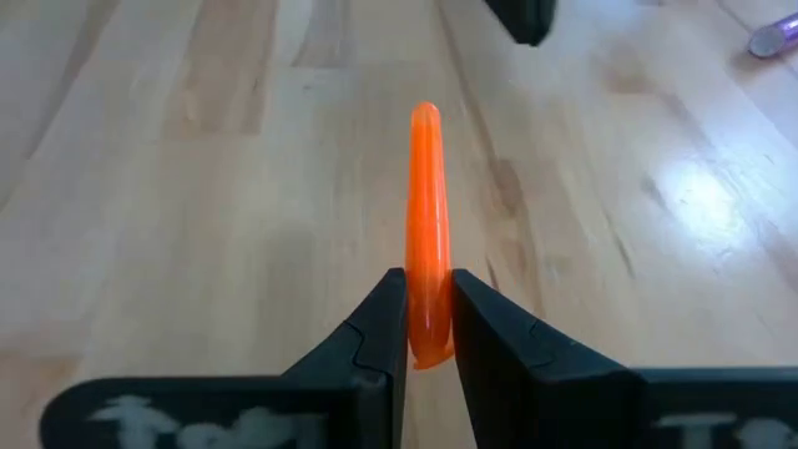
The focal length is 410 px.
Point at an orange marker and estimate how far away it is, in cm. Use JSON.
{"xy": [425, 213], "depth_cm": 12.0}
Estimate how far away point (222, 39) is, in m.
0.21
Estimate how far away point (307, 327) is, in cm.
13.3
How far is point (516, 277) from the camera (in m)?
0.15
